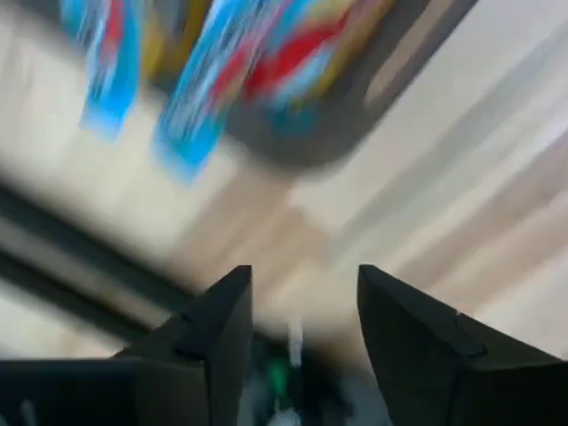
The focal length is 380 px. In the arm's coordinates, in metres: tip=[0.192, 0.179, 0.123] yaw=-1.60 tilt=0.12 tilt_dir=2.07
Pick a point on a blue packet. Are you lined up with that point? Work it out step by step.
Blue packet: pixel (111, 53)
Going straight down, the gripper lands at: (308, 160)
Error right in the picture ~ -0.057 m
Error up in the picture ~ 0.060 m
Picture right, in the arm's axes = (cos(yaw), sin(yaw)) = (cos(-1.60), sin(-1.60)) = (-0.029, -1.000)
Picture up, in the arm's axes = (-sin(yaw), cos(yaw)) = (1.000, -0.029)
Move = error right * picture right + error up * picture up = -0.057 * (-0.029, -1.000) + 0.060 * (1.000, -0.029) = (0.062, 0.055) m
New position = tip + move = (0.192, 0.179) + (0.062, 0.055) = (0.254, 0.234) m
Length of the move = sqrt(0.062**2 + 0.055**2) = 0.083 m
Lined up (within 0.02 m)? 0.083 >= 0.02, so no
